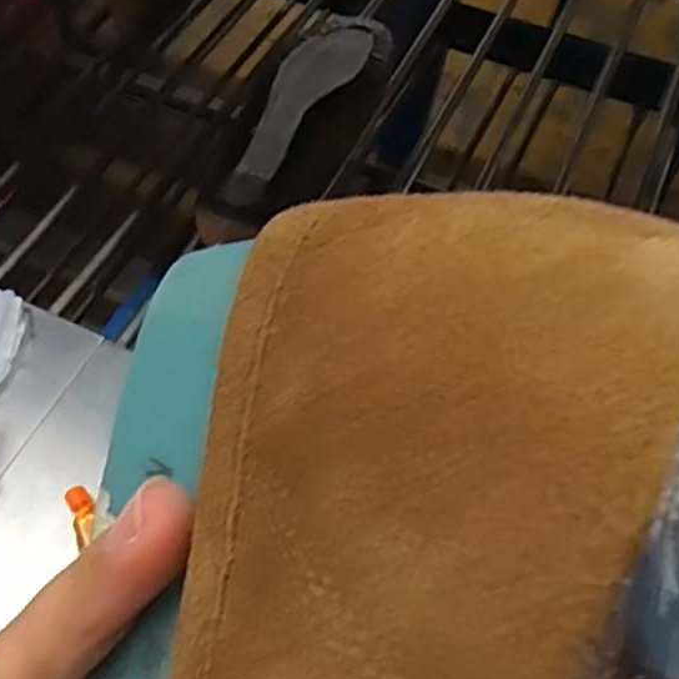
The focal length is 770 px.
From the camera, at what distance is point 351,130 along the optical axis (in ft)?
2.394

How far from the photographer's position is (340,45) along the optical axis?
71.6cm

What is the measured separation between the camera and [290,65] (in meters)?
0.686

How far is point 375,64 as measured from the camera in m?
0.704

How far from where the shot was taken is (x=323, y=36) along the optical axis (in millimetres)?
718
